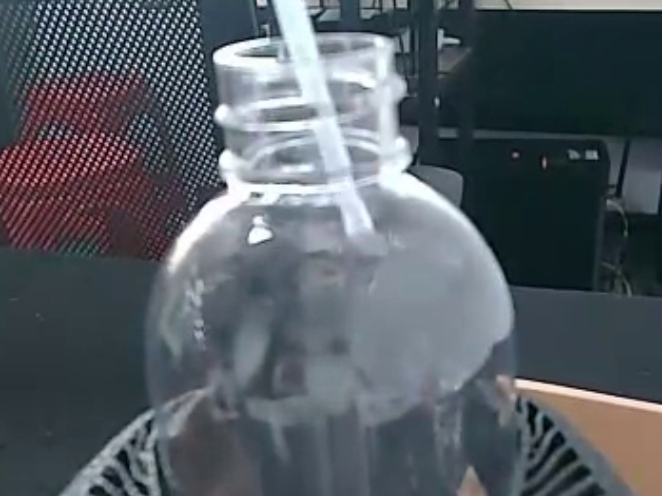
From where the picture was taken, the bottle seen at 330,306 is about 96 millimetres away.
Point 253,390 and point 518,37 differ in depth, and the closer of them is point 253,390.
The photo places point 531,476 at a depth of 104 millimetres.
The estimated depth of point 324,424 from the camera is 98 millimetres.
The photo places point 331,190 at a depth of 94 millimetres.
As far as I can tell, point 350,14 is 1291 millimetres from the camera.
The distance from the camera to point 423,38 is 1193 millimetres.
